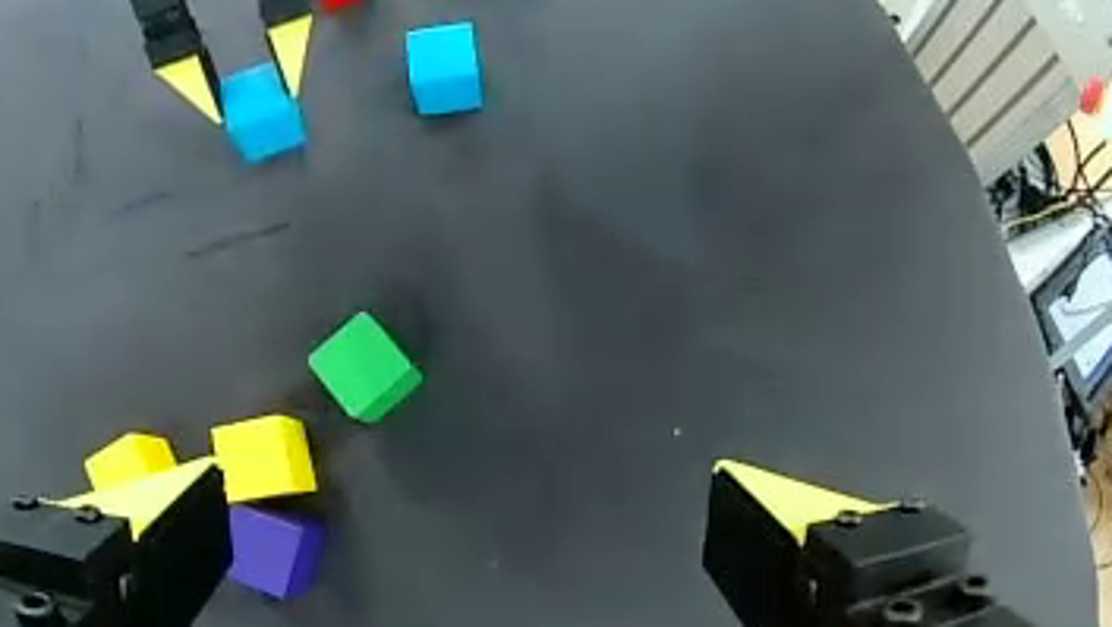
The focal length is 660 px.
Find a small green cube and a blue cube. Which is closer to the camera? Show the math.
Small green cube: pixel (366, 373), depth ≈ 24.6 cm
Blue cube: pixel (445, 74), depth ≈ 28.9 cm
Comparison: 24.6 < 28.9
Closer: small green cube
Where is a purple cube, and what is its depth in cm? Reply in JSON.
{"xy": [278, 552], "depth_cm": 22.2}
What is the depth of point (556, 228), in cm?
28.8
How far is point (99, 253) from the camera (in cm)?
30.8
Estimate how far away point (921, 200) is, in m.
0.273
